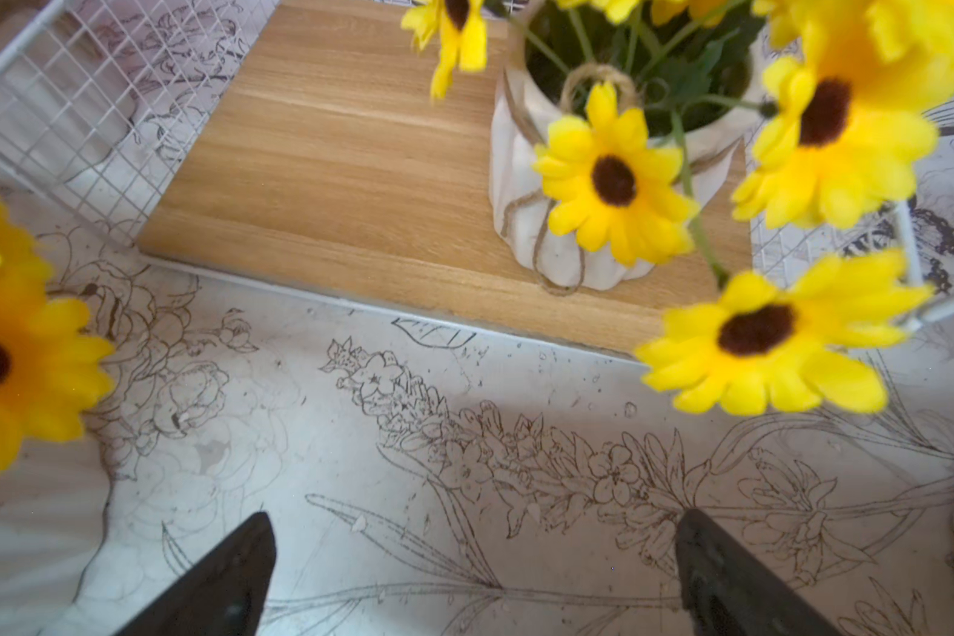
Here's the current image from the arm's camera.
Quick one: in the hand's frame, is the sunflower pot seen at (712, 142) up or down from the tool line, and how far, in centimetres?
Move the gripper 7.4 cm up.

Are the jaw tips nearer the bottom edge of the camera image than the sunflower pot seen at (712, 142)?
Yes.

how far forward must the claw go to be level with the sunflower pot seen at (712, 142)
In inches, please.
About 2.6 in along the axis.

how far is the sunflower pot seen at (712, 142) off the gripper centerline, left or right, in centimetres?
It comes to 6.9 cm right.

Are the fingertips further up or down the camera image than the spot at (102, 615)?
In the camera image, the fingertips appear further up.

